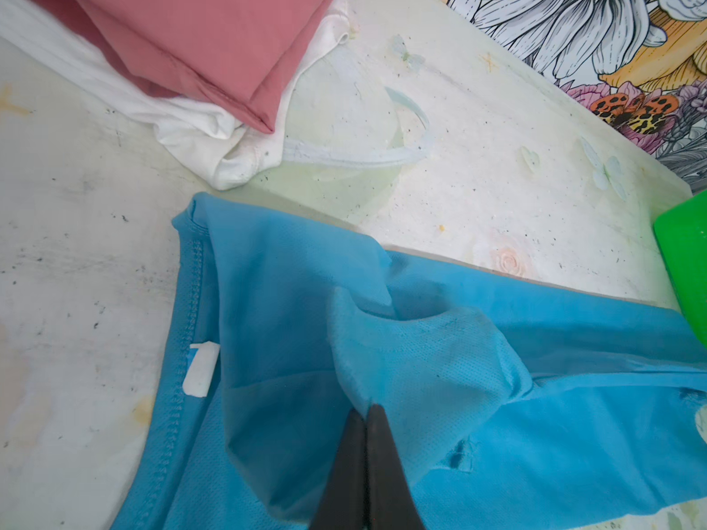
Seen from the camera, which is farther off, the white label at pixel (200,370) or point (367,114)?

point (367,114)

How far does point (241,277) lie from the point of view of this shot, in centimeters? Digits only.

16.8

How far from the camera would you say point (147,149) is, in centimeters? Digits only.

19.0

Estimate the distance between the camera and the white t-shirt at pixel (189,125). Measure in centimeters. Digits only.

18.6

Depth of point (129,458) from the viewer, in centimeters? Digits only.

15.3

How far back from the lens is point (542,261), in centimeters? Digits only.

32.4

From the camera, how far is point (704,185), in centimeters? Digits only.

61.6

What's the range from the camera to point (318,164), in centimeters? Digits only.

23.7

